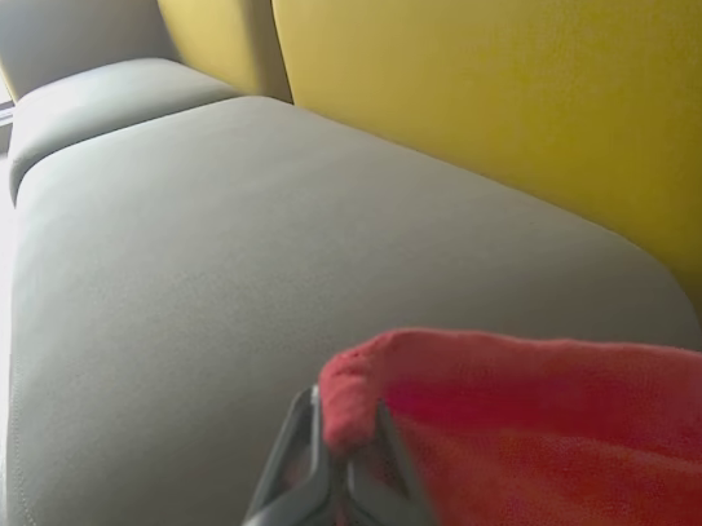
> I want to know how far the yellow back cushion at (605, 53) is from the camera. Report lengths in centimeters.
58.2
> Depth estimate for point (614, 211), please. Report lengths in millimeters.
629
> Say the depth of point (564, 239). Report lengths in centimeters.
54.5
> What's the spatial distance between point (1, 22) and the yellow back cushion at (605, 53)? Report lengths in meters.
2.229
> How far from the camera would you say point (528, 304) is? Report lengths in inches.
19.4
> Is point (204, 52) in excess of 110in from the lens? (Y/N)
N
